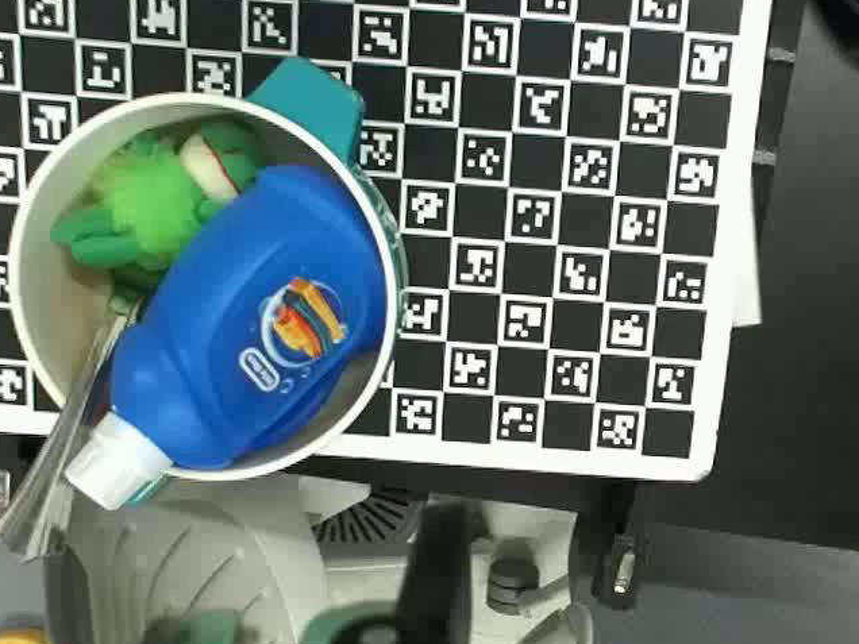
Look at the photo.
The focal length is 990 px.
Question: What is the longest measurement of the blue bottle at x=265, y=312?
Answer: Approximately 13.2 centimeters.

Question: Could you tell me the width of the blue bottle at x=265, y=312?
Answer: My estimate is 7.1 centimeters.

